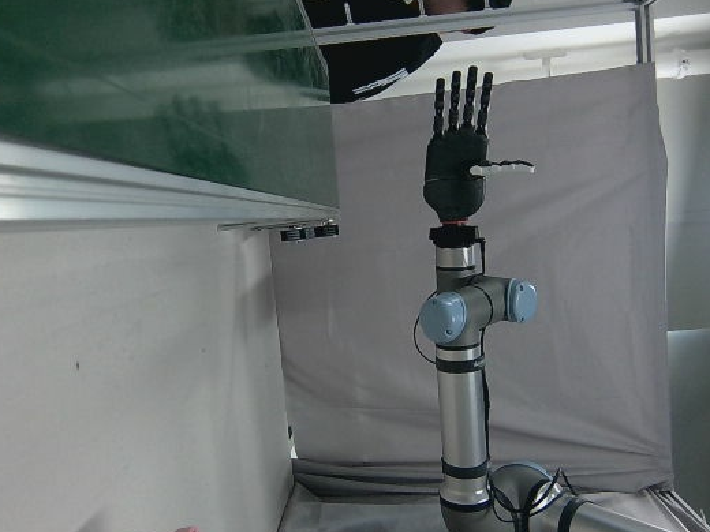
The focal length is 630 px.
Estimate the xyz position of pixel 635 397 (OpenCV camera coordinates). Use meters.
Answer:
(0.685, 0.322, 1.538)

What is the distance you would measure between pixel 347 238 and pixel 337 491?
2.175ft

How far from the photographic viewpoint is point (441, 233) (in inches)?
42.71

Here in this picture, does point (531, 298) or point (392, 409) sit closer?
point (531, 298)

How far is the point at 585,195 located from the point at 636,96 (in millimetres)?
261

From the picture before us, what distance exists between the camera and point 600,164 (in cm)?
150.6

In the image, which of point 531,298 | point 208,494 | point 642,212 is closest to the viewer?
point 208,494

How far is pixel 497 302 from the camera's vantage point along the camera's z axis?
1.060 meters

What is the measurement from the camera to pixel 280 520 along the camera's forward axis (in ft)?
5.009

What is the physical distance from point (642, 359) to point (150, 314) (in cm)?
121.2

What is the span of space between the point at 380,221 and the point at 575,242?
1.553 feet

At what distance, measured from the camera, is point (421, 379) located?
5.246 ft

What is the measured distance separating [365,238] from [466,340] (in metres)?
0.580

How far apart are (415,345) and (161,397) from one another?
819mm

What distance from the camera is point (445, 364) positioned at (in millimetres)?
1072

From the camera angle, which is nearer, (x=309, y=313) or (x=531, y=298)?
(x=531, y=298)

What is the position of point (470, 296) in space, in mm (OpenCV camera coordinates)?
(190, 51, 1039)

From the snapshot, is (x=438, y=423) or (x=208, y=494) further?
(x=438, y=423)

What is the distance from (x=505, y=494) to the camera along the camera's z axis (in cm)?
115.8

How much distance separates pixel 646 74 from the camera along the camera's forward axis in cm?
147.9

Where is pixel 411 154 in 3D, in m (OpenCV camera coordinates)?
(0.139, -0.273, 1.546)

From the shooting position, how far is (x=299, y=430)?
1621 millimetres

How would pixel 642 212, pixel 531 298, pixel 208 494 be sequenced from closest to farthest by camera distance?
pixel 208 494, pixel 531 298, pixel 642 212
